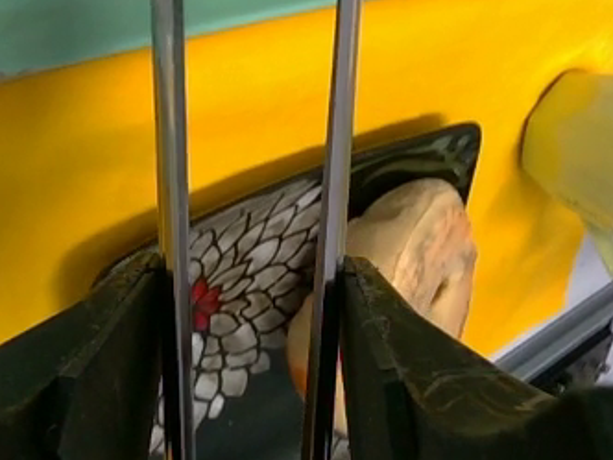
In this image, the depth of pixel (x=379, y=228) is roughly 11.3 in.
As for pixel (x=93, y=106) and pixel (x=218, y=220), the farther away is pixel (x=218, y=220).
Pixel (x=119, y=41) is at a depth of 8.1 in.
The depth of pixel (x=65, y=418) is 3.5 in.
The distance between the lens and pixel (x=364, y=355) is 4.5 in.
